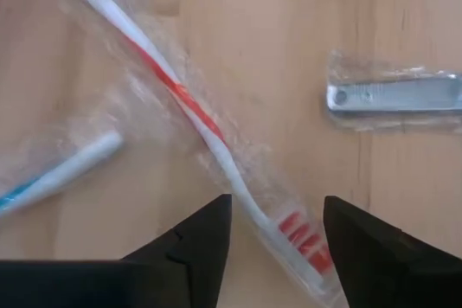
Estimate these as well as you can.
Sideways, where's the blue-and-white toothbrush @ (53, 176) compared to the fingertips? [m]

left by 0.094 meters

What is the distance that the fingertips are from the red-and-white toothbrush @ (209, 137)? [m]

approx. 0.042 meters

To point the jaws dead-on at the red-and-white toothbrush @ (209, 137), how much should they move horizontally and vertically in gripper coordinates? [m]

left by 0.031 meters, up by 0.021 meters

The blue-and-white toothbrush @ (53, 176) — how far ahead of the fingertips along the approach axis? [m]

approx. 0.007 meters

